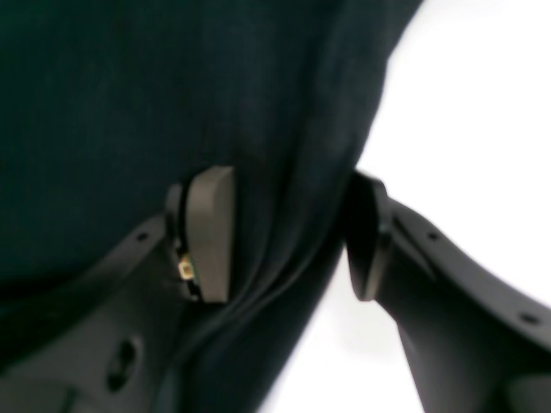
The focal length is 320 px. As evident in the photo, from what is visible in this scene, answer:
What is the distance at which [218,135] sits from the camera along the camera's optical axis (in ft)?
0.39

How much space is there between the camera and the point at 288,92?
4.39 inches

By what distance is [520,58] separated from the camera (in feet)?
0.39

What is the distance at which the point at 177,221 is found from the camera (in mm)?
86

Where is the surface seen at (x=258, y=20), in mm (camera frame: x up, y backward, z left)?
(67, -113, 6)

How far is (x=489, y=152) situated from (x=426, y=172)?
2.5 cm

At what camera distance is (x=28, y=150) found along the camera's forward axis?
4.97 inches

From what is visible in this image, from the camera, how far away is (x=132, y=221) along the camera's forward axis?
12.8 centimetres

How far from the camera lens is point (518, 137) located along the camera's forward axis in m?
0.12

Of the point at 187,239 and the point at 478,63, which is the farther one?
the point at 478,63

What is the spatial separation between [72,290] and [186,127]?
73mm

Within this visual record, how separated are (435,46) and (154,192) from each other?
0.13m

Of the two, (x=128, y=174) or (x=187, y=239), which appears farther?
(x=128, y=174)

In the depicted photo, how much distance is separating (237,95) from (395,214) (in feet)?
0.23

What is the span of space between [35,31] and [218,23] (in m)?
0.07

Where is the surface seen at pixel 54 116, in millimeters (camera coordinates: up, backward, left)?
(35, -125, 85)

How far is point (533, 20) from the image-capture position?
11.6 centimetres

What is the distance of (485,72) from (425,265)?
97 millimetres

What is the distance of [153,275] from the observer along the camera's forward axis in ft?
0.26

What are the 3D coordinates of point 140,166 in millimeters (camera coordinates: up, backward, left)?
(16, -125, 52)
